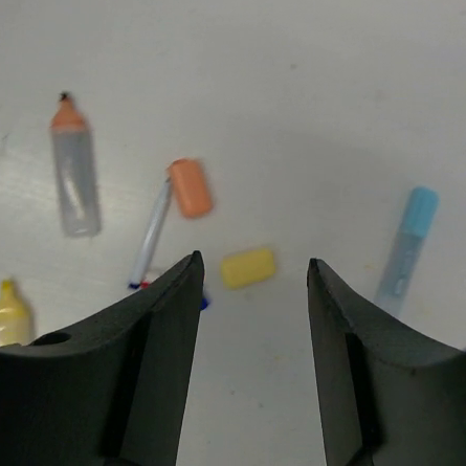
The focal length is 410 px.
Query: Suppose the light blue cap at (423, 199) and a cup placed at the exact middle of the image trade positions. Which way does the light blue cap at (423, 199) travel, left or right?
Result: left
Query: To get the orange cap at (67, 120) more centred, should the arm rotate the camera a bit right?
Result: no
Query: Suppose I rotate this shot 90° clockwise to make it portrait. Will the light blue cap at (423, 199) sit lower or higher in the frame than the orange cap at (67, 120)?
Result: lower
